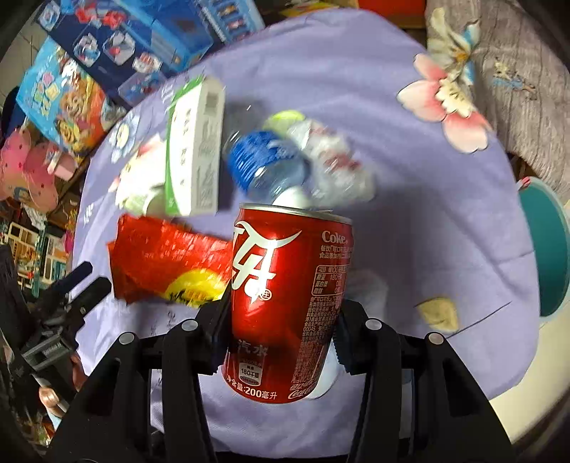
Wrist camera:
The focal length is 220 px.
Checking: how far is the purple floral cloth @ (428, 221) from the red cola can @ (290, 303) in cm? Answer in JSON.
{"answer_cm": 16.4}
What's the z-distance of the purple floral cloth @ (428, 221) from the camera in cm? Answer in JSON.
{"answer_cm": 16.9}
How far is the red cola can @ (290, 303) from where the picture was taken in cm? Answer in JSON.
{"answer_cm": 7.6}
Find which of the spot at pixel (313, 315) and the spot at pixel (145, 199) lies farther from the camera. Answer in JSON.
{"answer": "spot at pixel (145, 199)"}
